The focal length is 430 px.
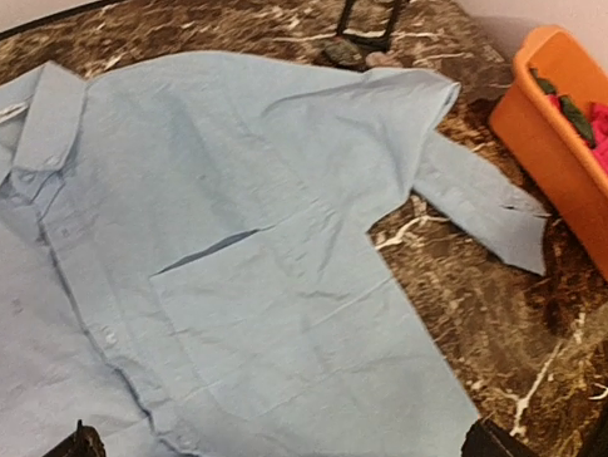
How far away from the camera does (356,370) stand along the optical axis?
327mm

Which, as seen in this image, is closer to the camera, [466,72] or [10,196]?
[10,196]

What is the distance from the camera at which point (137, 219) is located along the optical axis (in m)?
0.310

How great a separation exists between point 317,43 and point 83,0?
0.922 feet

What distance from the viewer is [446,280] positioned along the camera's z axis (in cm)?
39.7

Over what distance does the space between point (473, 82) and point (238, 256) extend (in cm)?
43.2

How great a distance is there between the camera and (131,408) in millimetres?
229

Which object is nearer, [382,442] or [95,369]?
[95,369]

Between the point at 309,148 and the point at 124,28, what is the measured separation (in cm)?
23.4

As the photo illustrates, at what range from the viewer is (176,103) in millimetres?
353

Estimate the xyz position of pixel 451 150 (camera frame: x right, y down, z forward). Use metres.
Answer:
(0.170, -0.089, 0.468)

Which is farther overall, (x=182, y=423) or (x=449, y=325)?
(x=449, y=325)

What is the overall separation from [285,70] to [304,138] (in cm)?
8.1

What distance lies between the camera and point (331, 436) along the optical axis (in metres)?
0.299

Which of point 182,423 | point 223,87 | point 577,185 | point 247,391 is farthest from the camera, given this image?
point 577,185

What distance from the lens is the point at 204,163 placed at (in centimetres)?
34.4

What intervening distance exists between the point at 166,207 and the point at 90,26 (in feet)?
0.754

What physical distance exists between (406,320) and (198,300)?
177 mm

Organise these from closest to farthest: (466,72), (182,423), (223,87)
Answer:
(182,423) < (223,87) < (466,72)

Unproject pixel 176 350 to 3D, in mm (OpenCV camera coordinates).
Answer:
(-89, 86, 283)

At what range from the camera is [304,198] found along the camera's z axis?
0.362 metres

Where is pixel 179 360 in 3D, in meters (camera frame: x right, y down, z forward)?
(-0.086, 0.093, 0.282)

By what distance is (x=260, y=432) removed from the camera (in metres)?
0.283
